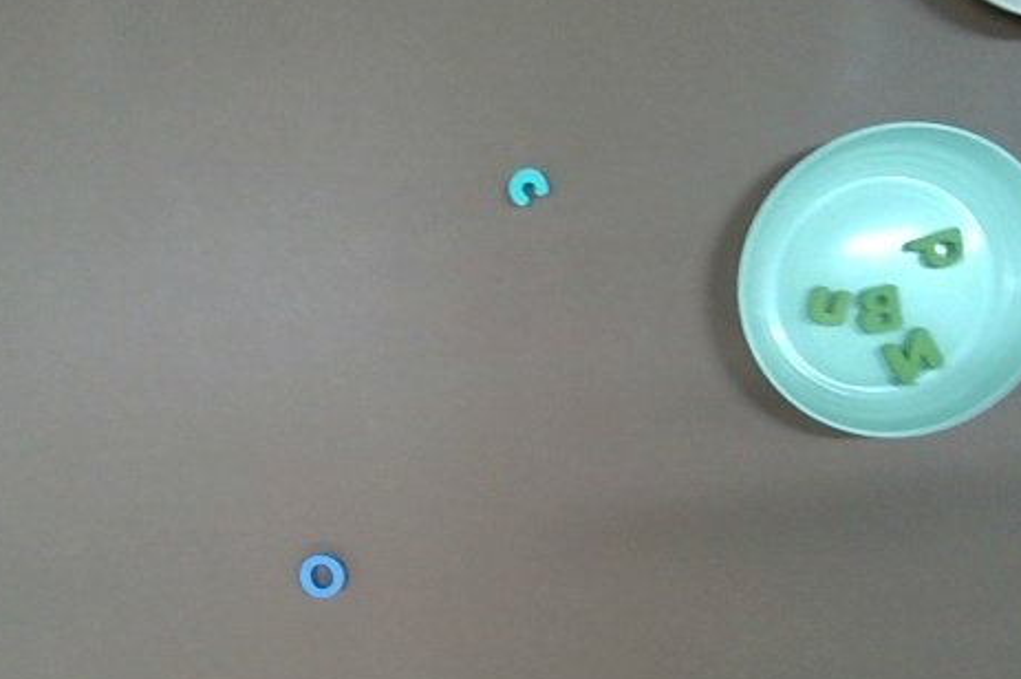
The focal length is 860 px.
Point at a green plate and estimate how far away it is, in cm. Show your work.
Location: (900, 283)
Opposite edges: (903, 124), (903, 435)
Size in the image = 435 − 124 = 311 px
Real size ≈ 19.7 cm
Distance from the camera = focal length × real size / size in the image = 860 × 19.7 / 311 = 54.5 cm
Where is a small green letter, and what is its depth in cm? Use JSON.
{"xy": [920, 351], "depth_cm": 55.8}
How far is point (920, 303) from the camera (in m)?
0.559
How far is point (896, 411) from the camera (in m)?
0.560
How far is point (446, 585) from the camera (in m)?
0.623
